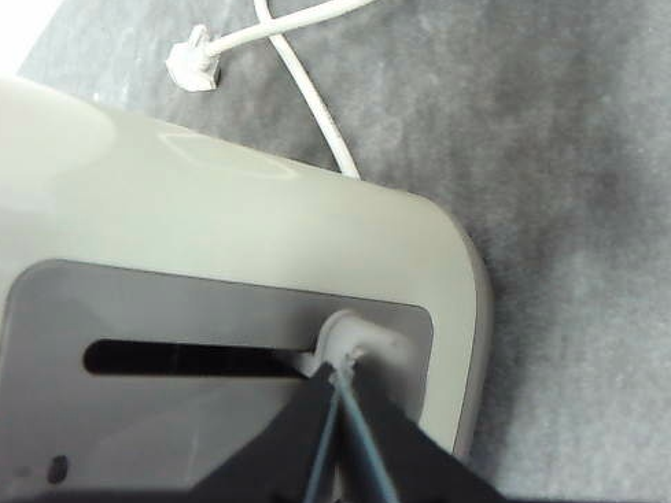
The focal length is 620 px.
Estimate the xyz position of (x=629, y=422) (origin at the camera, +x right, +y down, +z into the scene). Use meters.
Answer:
(0.080, 0.047, 0.168)

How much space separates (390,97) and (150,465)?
183 millimetres

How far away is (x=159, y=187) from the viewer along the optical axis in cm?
12.6

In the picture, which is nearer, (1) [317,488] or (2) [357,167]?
(1) [317,488]

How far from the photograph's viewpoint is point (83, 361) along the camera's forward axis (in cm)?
11.4

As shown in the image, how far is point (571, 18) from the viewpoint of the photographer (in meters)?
0.198

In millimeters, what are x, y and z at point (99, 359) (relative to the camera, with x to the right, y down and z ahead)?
(-45, 21, 121)

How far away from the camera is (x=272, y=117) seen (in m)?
0.334

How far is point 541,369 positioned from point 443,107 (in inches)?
4.10

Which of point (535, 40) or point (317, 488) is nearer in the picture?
point (317, 488)

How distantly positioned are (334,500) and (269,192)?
69 mm

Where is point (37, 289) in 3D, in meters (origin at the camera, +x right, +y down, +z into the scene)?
(-0.051, 0.007, 0.108)

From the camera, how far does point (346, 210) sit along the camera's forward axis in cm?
16.0

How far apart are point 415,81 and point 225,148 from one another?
0.124 m

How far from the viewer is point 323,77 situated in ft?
0.973

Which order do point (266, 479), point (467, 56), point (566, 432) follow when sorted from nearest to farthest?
point (266, 479), point (566, 432), point (467, 56)

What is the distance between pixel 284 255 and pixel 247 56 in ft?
0.820

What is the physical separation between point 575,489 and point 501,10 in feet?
0.529

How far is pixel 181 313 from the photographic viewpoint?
12.5 centimetres

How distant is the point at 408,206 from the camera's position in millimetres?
183

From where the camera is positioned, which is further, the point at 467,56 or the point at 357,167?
the point at 357,167

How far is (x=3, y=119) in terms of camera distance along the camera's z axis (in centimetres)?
11.2

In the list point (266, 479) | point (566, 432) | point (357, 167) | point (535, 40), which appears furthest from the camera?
point (357, 167)
